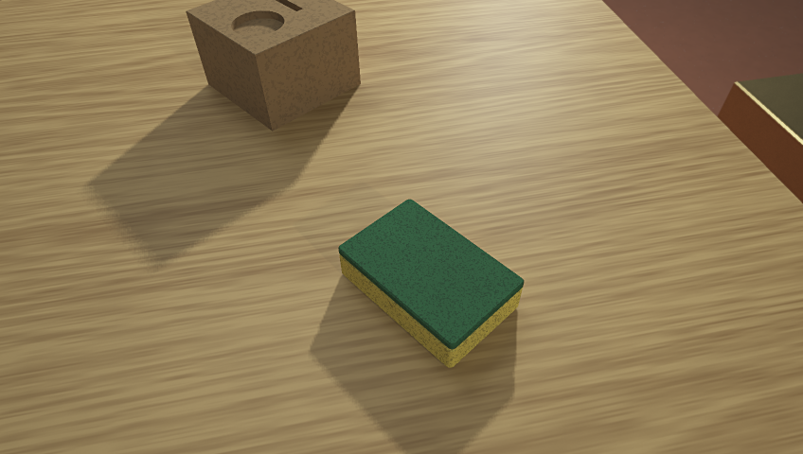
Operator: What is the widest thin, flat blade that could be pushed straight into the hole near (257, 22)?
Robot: roughly 4.6 centimeters
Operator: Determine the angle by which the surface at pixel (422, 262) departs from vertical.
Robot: roughly 90 deg
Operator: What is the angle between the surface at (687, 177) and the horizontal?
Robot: roughly 0 deg
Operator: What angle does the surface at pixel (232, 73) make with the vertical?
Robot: roughly 0 deg
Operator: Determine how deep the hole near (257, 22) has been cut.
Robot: roughly 0.7 centimeters
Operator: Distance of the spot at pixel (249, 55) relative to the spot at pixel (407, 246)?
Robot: roughly 21.7 centimeters
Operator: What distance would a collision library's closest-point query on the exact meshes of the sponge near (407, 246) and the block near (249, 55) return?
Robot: roughly 16.9 centimeters
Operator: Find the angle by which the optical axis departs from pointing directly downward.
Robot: roughly 43 deg
